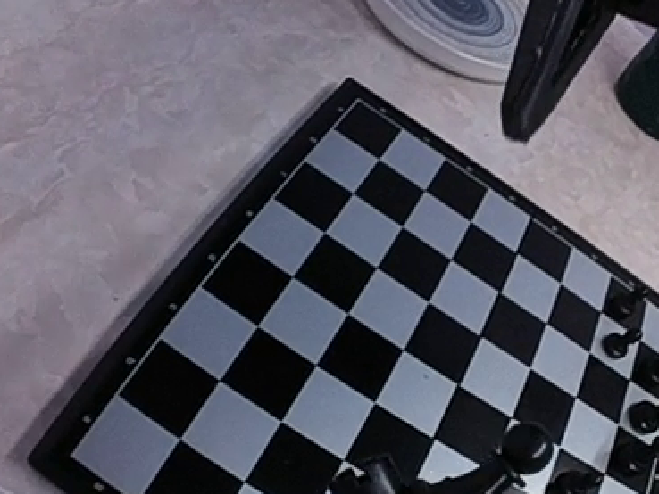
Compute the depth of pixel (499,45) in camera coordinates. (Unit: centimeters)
Pixel (499,45) lies at roughly 46.3 centimetres from the camera.

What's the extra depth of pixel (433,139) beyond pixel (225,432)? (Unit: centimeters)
Pixel (433,139) is more remote from the camera than pixel (225,432) by 12.1 centimetres.

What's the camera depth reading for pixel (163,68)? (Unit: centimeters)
In this image, the depth of pixel (163,68) is roughly 36.3 centimetres.

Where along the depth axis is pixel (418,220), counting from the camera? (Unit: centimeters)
The scene depth at pixel (418,220) is 34.1 centimetres.

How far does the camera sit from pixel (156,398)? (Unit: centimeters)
The estimated depth of pixel (156,398) from the camera is 25.4 centimetres.

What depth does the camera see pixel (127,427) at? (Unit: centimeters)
Pixel (127,427) lies at roughly 24.4 centimetres from the camera.

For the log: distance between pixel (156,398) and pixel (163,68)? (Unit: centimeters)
The distance of pixel (156,398) from pixel (163,68) is about 20.3 centimetres.

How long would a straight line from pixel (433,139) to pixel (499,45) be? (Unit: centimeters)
Measured point to point, pixel (433,139) and pixel (499,45) are 14.4 centimetres apart.

